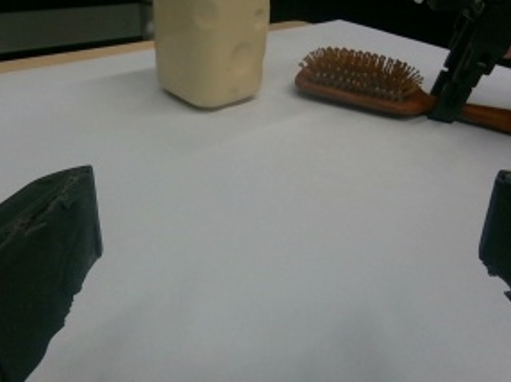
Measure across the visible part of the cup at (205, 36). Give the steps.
Real size: about 10.1 cm
Opposite edges: (154, 36), (267, 36)
Size in pixels = 267 - 154 = 113 px
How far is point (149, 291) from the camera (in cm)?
18.4
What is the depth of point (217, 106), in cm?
35.6
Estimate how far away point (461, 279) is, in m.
0.208
